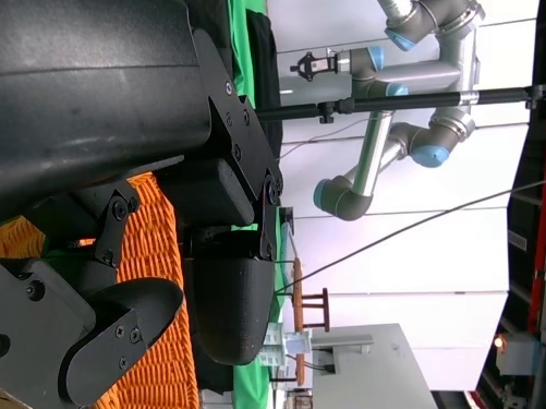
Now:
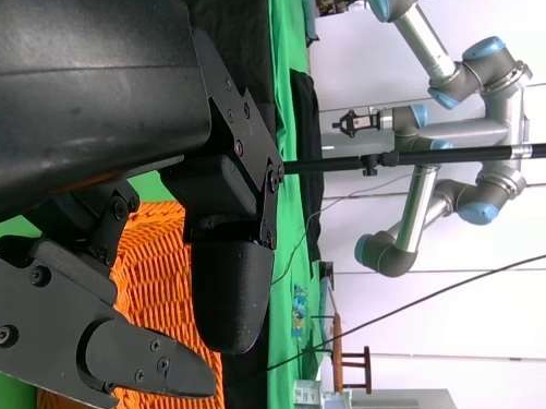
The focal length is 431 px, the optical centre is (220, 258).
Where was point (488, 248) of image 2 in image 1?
[439, 189]
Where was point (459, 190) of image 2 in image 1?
[413, 133]
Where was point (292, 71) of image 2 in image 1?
[248, 12]
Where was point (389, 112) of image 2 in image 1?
[346, 55]
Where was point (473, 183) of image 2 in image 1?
[426, 127]
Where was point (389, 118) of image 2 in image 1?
[346, 60]
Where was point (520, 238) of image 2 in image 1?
[468, 179]
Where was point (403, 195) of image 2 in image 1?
[360, 139]
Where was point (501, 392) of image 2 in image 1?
[447, 323]
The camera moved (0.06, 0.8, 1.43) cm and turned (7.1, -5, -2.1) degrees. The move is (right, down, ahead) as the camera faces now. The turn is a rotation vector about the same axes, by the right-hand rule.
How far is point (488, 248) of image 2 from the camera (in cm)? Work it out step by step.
Match in image 1: (439, 189)
Lens distortion: small
Without the rotation = (439, 189) rotated by (-7.1, 5, 2.1) degrees = (487, 250)
Parallax in y = 250 - 248 = 2 px, too small to triangulate
Depth ≈ 183.2 cm
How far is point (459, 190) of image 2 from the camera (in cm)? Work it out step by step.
Match in image 1: (413, 133)
Lens distortion: small
Without the rotation = (413, 133) rotated by (-7.1, 5, 2.1) degrees = (458, 193)
Parallax in y = 193 - 190 = 3 px, too small to triangulate
Depth ≈ 155.3 cm
